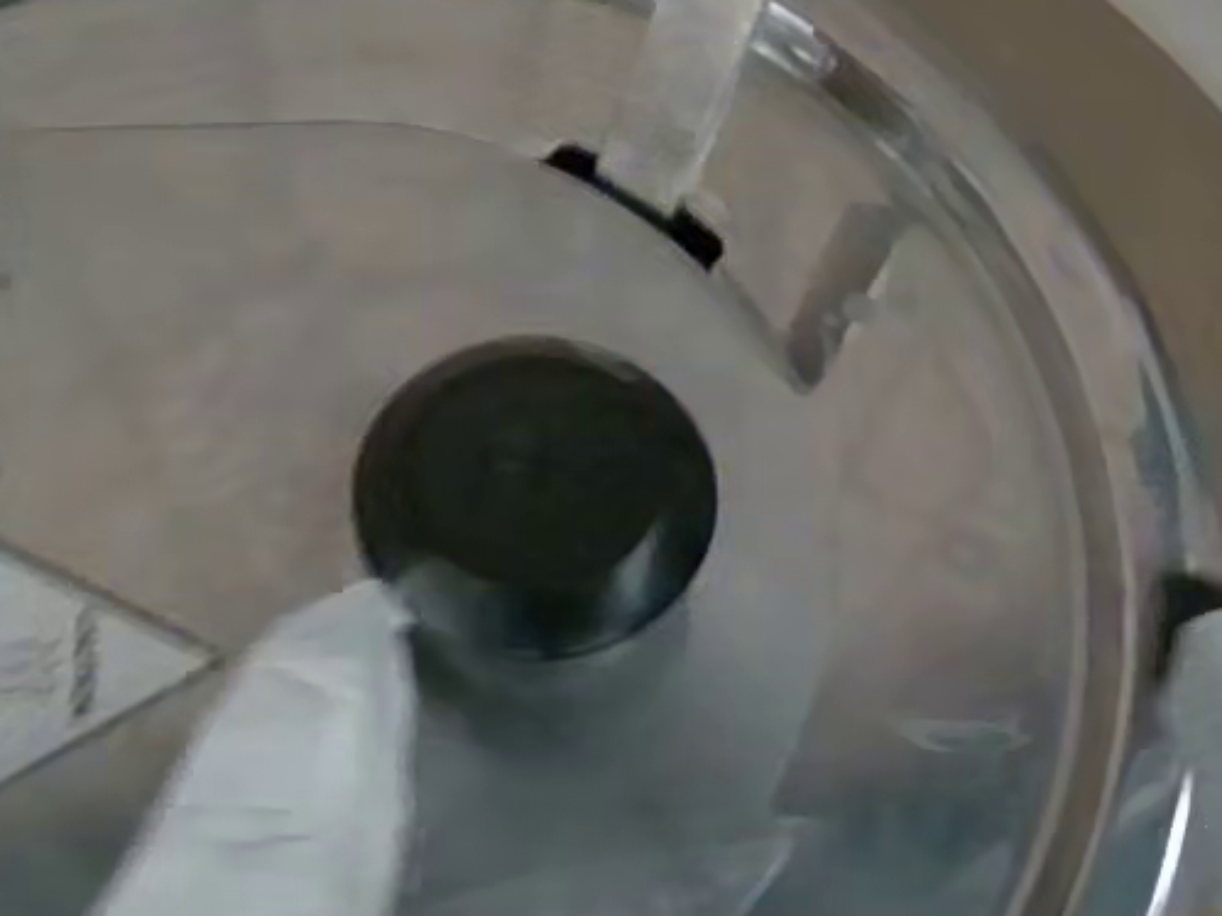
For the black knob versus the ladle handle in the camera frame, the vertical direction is down.
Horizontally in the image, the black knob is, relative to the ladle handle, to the left.
